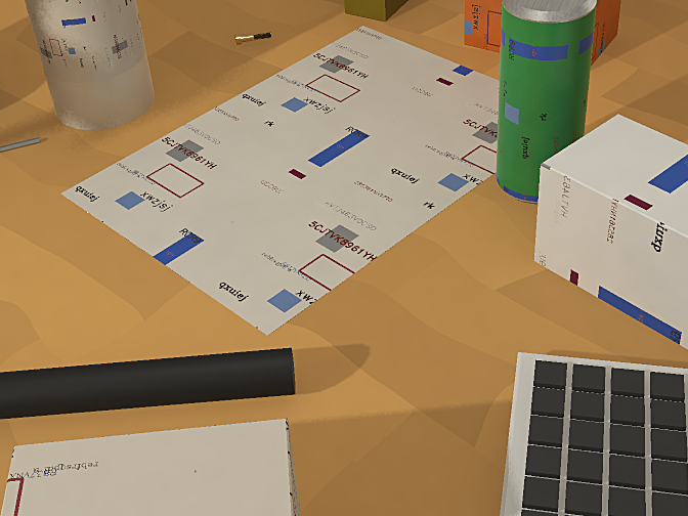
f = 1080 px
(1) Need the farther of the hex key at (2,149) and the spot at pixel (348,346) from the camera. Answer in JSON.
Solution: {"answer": "hex key at (2,149)"}
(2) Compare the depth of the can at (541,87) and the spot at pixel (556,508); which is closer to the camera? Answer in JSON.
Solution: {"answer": "spot at pixel (556,508)"}
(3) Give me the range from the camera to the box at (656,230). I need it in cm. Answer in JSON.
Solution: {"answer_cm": 56.0}
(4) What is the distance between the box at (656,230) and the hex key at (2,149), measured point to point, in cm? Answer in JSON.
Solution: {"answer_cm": 46.3}
